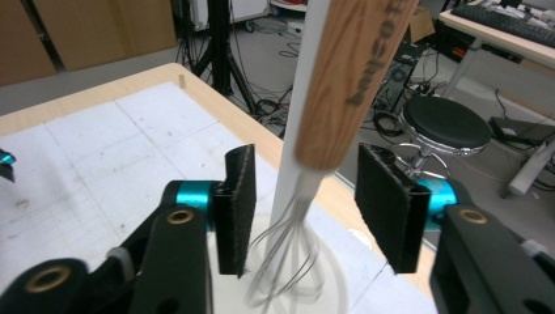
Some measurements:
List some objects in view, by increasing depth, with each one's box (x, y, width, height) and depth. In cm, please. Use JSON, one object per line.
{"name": "white stand", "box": [208, 216, 140, 98], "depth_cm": 34.4}
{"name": "black round stool", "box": [399, 97, 92, 81], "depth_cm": 101.2}
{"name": "white desk", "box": [440, 10, 115, 87], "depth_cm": 108.7}
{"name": "black keyboard", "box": [452, 5, 103, 43], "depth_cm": 120.1}
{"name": "black tripod stand", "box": [191, 0, 64, 114], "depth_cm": 150.3}
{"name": "cardboard box", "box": [34, 0, 143, 71], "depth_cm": 167.3}
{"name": "cardboard box", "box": [403, 7, 32, 36], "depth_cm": 239.0}

